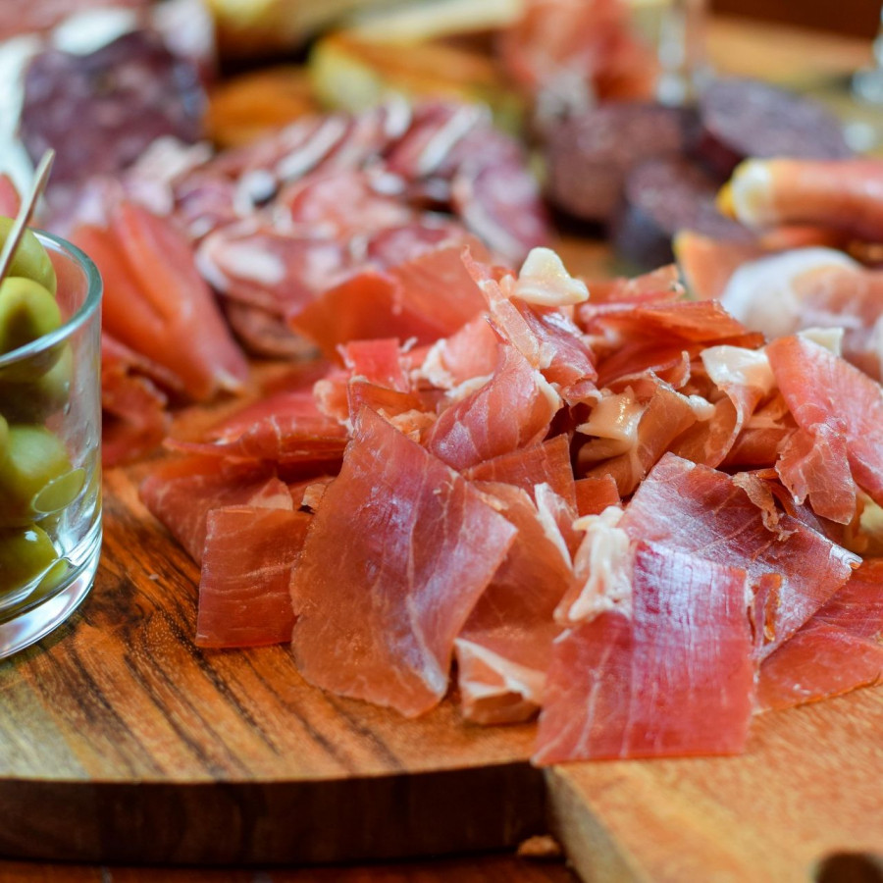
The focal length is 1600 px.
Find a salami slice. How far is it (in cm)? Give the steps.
Location: (763, 125)
Opposite edges: (701, 119), (842, 132)
Apparent size = sqrt((842 - 701)**2 + (132 - 119)**2) = 142 px
Actual size ~ 5.0 cm
Distance from the camera = focal length * actual size / apparent size = 1600 * 5.0 / 142 = 56.3 cm
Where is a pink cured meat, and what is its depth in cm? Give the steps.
Location: (391, 571)
Opposite edges: (368, 701), (415, 444)
Apparent size = sqrt((415 - 368)**2 + (701 - 444)**2) = 261 px
Actual size ~ 5.5 cm
Distance from the camera = focal length * actual size / apparent size = 1600 * 5.5 / 261 = 33.7 cm
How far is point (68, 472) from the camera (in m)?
0.330
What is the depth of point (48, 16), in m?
0.628
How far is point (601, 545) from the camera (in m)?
0.332
